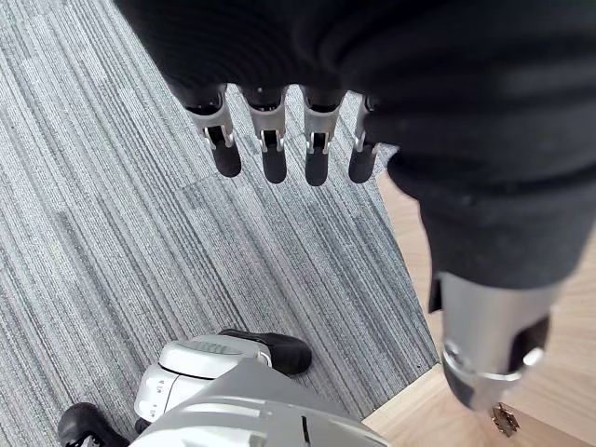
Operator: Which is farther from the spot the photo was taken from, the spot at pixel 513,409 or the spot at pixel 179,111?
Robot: the spot at pixel 179,111
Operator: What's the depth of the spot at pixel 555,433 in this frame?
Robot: 35.7 cm
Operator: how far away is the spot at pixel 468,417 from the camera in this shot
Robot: 52.8 cm
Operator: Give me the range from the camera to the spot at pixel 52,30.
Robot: 57.5 cm
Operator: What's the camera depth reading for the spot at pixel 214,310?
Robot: 55.0 cm
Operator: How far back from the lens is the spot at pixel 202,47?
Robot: 6.3 cm
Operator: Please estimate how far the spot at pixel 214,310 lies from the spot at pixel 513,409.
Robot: 51.7 cm
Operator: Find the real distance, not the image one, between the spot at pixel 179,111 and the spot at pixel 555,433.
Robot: 81.7 cm
